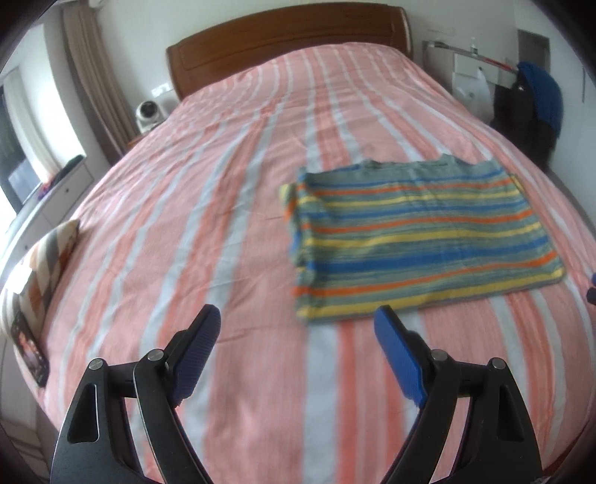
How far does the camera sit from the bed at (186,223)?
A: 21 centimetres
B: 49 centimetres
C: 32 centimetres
C
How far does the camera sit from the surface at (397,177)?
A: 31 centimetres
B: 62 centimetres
A
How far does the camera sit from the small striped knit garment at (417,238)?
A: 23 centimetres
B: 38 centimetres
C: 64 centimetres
A
